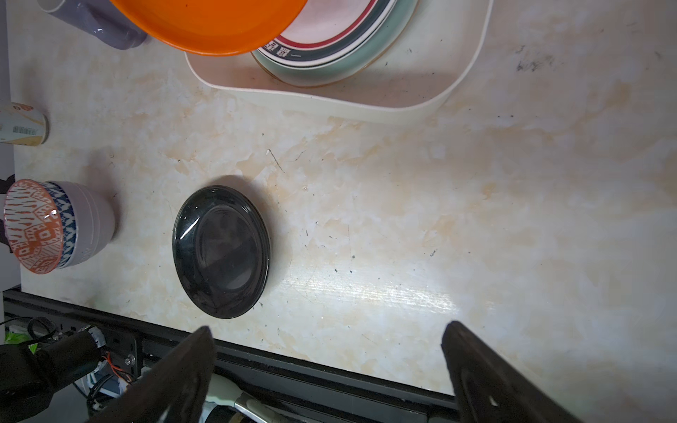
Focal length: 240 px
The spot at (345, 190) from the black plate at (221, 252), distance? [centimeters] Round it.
around 18 centimeters
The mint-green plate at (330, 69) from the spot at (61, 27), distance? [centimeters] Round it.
around 52 centimeters
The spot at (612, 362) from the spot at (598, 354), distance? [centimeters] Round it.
around 1 centimeter
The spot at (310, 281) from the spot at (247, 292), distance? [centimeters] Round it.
around 8 centimeters
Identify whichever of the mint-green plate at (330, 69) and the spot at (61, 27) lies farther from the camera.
the spot at (61, 27)
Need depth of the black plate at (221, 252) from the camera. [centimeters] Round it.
around 31 centimeters
